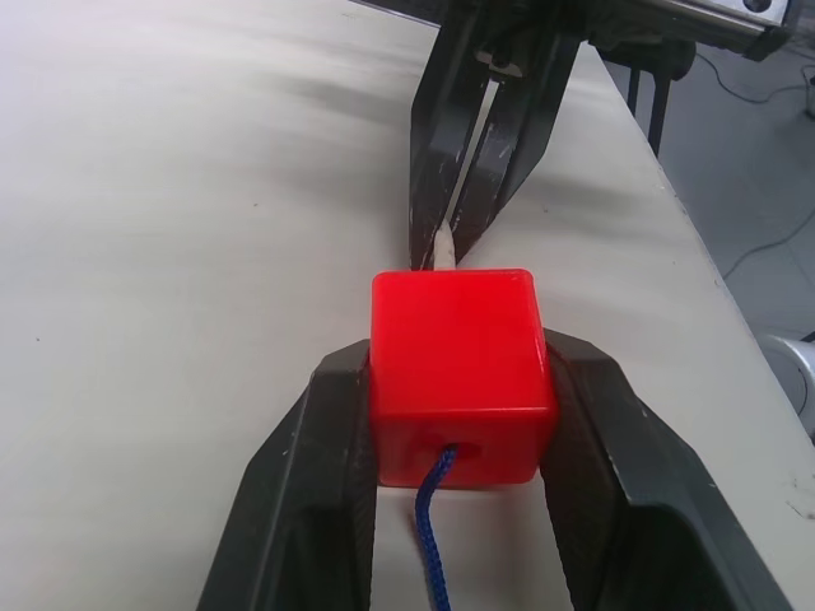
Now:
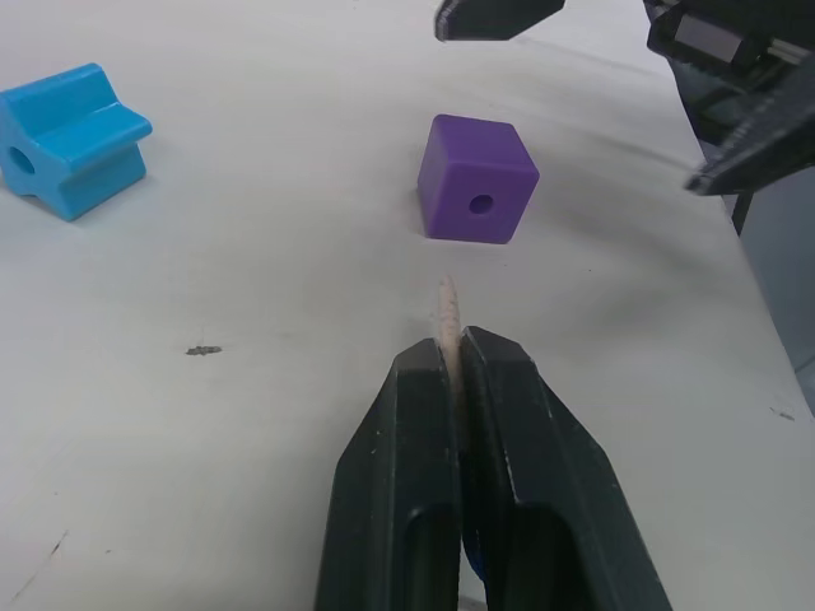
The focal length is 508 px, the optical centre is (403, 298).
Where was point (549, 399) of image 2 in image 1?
on the gripper
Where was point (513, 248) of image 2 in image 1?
hidden
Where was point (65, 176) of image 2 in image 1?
out of view
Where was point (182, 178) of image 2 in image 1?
out of view
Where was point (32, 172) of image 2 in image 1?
out of view
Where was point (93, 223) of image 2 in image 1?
out of view
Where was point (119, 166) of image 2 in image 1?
out of view
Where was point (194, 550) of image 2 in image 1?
out of view
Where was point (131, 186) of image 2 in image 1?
out of view
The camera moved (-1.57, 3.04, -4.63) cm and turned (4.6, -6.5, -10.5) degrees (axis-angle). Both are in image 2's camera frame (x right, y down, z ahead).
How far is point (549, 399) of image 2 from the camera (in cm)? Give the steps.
Match in image 1: it moves with the camera, so can't triangulate
Estimated depth ≈ 7.1 cm
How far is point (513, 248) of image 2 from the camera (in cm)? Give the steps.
Match in image 1: hidden, so can't triangulate
Estimated depth ≈ 16.8 cm
